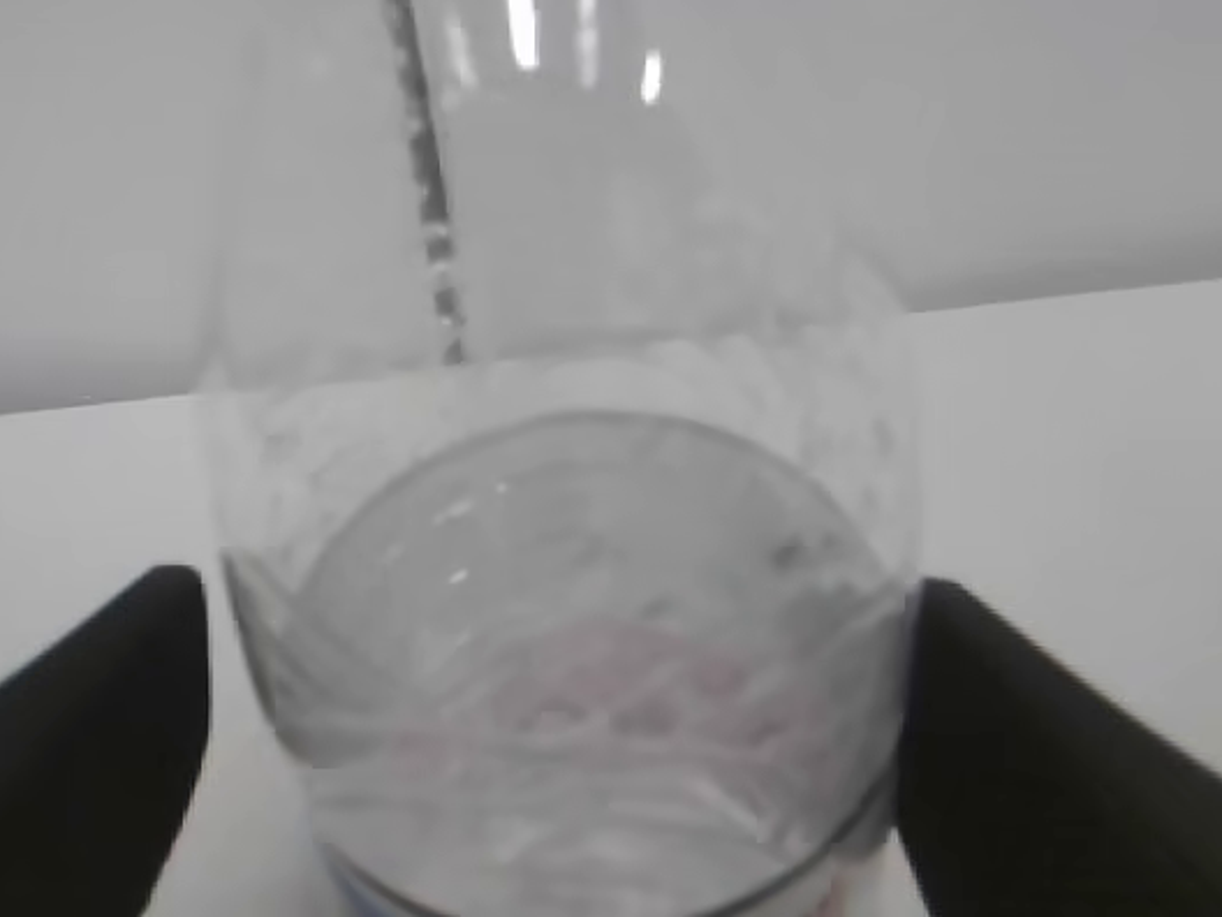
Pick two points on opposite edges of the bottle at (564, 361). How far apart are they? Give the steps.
Real size ≈ 23.5 cm
Edges: (211, 361), (906, 361)
Size in the image = 906 − 211 = 695 px
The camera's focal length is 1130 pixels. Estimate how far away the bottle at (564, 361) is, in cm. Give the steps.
Distance from the camera = focal length × real size / size in the image = 1130 × 23.5 / 695 = 38.2 cm
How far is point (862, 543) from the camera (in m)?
0.304
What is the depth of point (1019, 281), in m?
0.407
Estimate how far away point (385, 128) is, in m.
0.364
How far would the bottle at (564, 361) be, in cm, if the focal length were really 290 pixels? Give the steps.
Distance from the camera = focal length × real size / size in the image = 290 × 23.5 / 695 = 9.8 cm
